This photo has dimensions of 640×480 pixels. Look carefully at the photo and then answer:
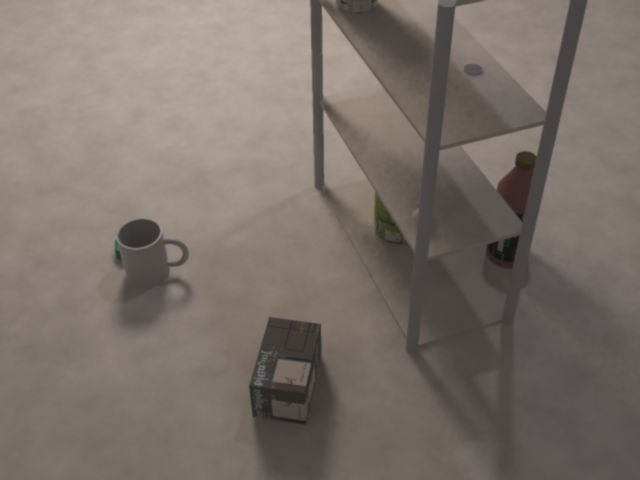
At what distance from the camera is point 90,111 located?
5.393 feet

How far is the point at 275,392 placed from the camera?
42.38 inches

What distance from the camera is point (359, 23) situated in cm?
115.1

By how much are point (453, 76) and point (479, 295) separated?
0.373m

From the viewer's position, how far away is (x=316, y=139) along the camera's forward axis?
139.0 centimetres

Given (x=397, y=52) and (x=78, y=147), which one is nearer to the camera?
(x=397, y=52)

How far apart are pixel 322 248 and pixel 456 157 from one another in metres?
0.275

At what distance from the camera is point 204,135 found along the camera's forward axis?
1.582m

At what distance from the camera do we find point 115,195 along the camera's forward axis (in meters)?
1.461

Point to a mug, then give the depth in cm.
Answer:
(149, 258), 126.2 cm

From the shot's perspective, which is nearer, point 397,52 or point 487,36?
point 397,52

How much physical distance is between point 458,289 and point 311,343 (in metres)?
0.282

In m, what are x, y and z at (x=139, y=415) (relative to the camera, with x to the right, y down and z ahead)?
(-0.246, 0.240, 1.132)

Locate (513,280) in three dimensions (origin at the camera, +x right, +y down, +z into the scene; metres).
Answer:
(0.274, 0.057, 1.174)

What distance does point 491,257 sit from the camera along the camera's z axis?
52.20 inches

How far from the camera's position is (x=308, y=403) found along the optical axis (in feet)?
3.664

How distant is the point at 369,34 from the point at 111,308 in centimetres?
56.4

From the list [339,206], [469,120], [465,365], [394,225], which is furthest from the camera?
[339,206]
